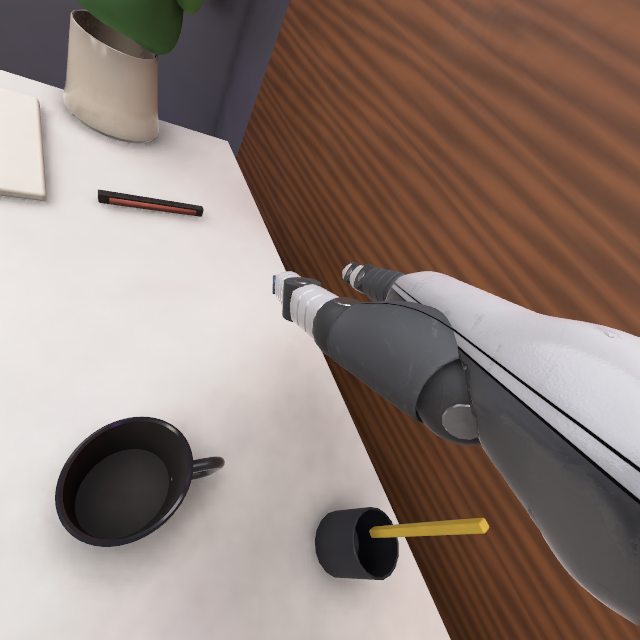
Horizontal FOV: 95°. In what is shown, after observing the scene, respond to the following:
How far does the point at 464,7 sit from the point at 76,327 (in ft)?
2.445

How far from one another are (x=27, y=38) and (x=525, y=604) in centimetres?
232.6

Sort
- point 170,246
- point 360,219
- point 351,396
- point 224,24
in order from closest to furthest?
point 170,246
point 360,219
point 351,396
point 224,24

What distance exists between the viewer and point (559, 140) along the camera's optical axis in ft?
1.303

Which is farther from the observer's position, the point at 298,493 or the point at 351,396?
the point at 351,396

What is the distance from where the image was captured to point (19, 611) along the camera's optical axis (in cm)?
22.9

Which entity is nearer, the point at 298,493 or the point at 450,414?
the point at 450,414

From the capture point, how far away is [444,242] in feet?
1.740

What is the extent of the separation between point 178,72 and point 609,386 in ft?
6.706

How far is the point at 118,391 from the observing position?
0.342m

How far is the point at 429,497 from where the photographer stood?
59.7cm

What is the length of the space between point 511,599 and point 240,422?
1.804ft

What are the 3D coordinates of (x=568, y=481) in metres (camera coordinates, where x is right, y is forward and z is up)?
(0.052, 0.061, -0.034)

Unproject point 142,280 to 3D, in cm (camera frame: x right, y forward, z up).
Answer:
(-26.1, 43.2, 5.8)

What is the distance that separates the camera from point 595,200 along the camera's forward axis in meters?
0.375

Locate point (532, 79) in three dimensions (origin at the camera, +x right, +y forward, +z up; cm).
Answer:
(30.0, 41.4, 33.9)

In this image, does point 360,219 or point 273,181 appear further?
point 273,181

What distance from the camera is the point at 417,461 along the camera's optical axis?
61.2cm

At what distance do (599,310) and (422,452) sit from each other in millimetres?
390

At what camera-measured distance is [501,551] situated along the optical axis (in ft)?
1.635

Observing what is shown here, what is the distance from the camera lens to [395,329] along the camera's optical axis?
0.364 ft

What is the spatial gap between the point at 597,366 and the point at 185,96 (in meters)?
2.084

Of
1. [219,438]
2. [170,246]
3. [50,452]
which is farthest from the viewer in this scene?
[170,246]
